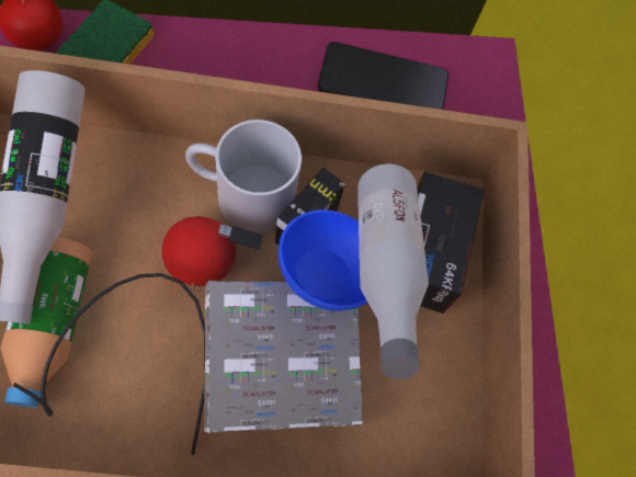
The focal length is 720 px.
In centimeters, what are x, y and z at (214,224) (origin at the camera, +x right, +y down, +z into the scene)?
(-10.4, -1.4, 73.1)

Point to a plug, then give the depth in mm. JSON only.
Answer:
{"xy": [241, 236], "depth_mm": 725}

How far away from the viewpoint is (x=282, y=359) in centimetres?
69.0

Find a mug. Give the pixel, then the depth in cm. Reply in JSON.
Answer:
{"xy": [252, 169], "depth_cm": 82.8}

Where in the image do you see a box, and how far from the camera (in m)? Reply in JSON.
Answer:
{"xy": [446, 236], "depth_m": 0.746}

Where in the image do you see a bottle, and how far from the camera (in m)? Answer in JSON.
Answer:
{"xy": [46, 321], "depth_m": 0.686}

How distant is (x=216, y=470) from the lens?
70.7cm

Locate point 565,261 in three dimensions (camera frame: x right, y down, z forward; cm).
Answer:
(52.2, 4.9, 150.3)

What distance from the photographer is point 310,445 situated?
724mm

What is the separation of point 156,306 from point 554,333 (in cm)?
43.6

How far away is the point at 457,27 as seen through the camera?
1.160 m

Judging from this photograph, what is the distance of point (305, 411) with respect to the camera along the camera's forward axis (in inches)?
26.96

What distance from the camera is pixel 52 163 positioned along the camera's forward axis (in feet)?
2.197

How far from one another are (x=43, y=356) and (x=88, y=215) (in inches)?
6.92

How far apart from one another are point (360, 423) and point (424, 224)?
213mm

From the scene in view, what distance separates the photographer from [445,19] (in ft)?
3.738

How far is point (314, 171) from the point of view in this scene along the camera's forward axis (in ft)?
2.753

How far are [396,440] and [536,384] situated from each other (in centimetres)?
16.9

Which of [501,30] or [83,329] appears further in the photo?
[501,30]
